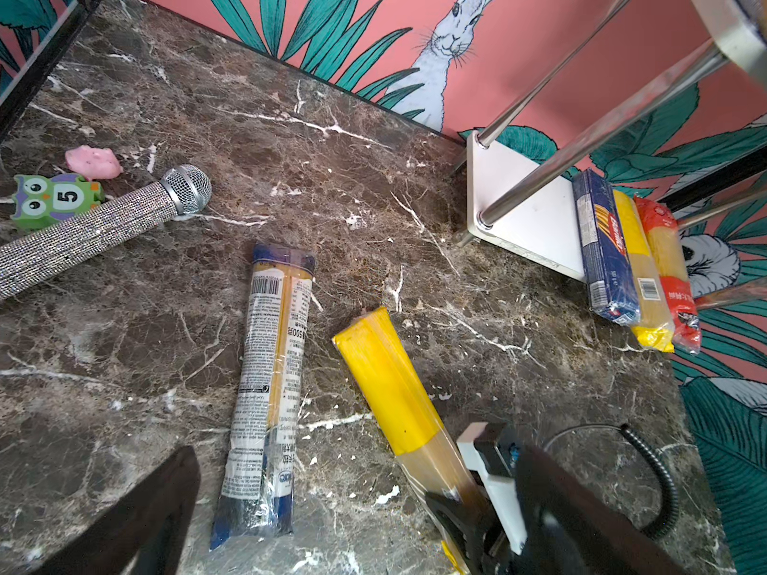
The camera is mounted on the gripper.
how far is the glittery microphone at (68, 238) in front of gripper along the direction its pointing
Roughly is fine.
Around 0.22 m to go.
Shift needed to aim at the owl toy at (55, 199), excluding any forward motion? Roughly is fine.
0.30 m left and 0.01 m up.
Am I, at my fingertips, closer than 0.1 m to the blue-ended bag at (272, 379)?
No
Left/right offset of the glittery microphone at (68, 238) with respect to the end effector? Roughly is fine.
Estimate: 0.26 m left.
